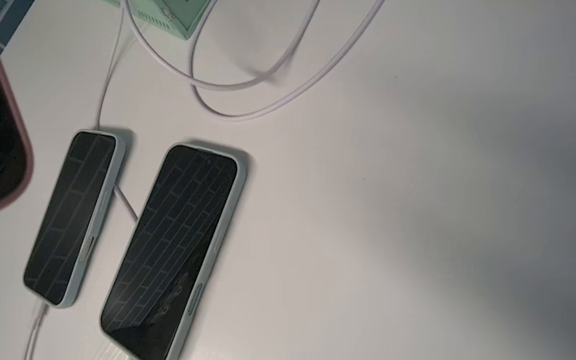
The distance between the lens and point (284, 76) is 30.1 cm.
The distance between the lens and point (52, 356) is 29.3 cm.
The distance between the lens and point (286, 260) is 25.4 cm.
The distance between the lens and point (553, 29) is 25.1 cm.
